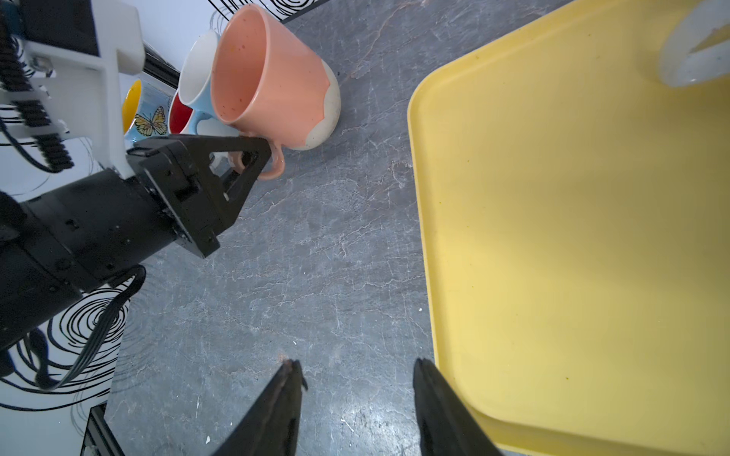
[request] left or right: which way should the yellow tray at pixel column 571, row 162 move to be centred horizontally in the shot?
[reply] left
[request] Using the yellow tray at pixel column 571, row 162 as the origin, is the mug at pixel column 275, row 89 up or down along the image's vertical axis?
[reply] up
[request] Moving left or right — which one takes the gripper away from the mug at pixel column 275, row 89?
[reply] right
